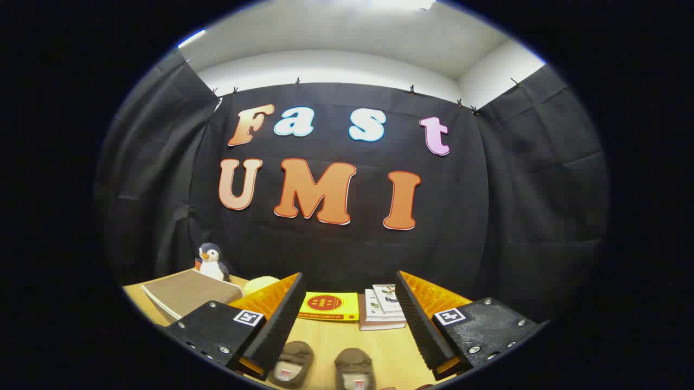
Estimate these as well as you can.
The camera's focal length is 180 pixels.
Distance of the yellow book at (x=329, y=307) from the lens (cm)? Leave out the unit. 49.4
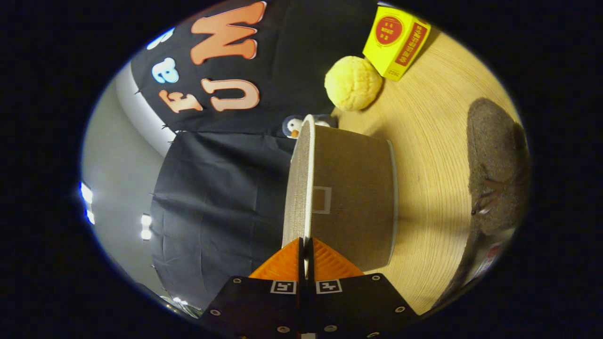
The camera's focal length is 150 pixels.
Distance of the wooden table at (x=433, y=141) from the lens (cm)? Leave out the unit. 16.2
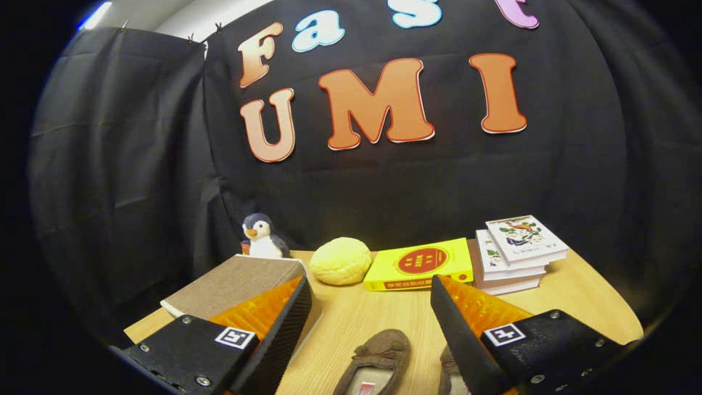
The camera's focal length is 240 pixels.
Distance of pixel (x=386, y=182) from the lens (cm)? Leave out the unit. 79.2
